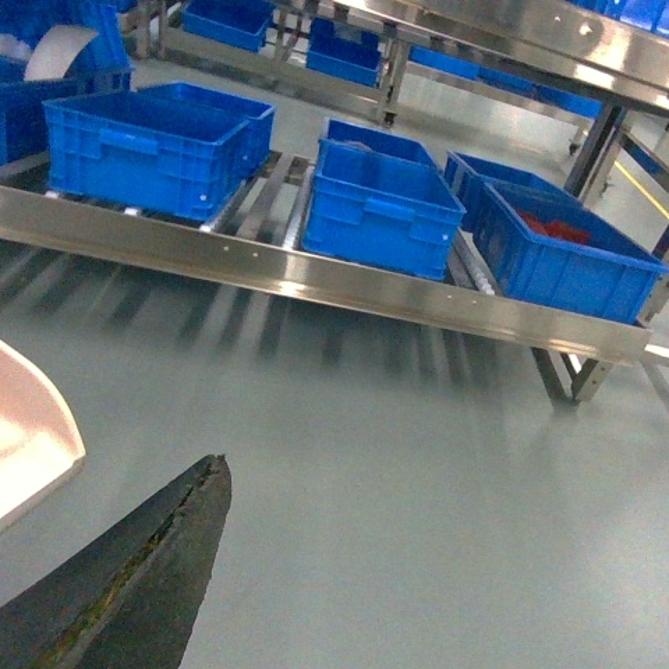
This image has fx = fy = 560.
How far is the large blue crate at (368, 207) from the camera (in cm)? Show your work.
Physical span ≈ 30.4 cm
Opposite edges: (314, 194), (456, 230)
Span in the image = √((456 − 314)² + (230 − 194)²) = 146 px
Distance from the camera = focal length × physical span ÷ span in the image = 560 × 30.4 ÷ 146 = 116.6 cm
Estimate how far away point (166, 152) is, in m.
1.07
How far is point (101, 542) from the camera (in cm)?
7.5
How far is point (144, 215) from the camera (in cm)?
116.0
